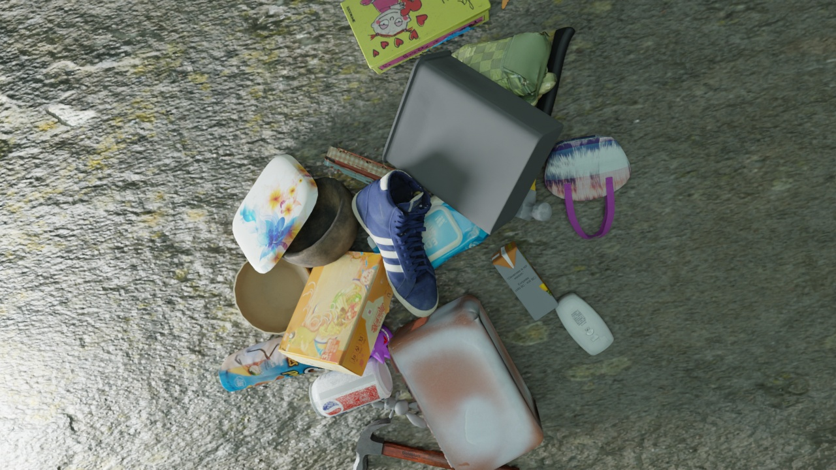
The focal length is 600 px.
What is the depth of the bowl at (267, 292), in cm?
109.5
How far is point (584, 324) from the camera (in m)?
1.020
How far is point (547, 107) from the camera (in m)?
0.971
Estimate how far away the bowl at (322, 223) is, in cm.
103.1
